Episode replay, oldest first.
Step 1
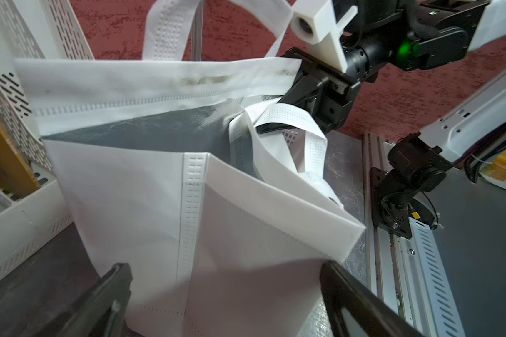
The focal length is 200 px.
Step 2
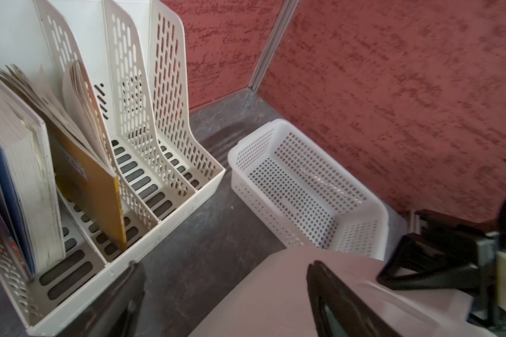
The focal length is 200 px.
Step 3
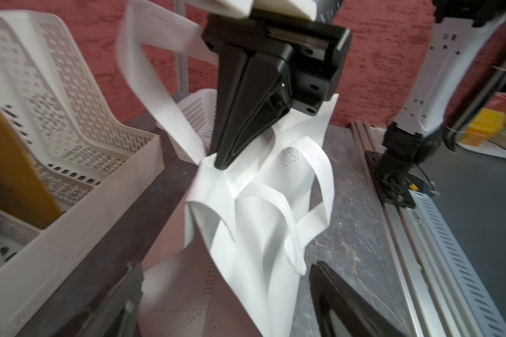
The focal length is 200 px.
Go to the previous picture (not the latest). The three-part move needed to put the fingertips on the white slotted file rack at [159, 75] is 14 centimetres to the left, 5 centimetres up and 38 centimetres forward.
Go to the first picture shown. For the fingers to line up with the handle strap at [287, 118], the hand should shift 6 centimetres to the right.
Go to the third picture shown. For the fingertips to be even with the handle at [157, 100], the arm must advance 7 centimetres.
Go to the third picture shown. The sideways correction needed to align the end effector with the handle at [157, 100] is 4 centimetres to the left.
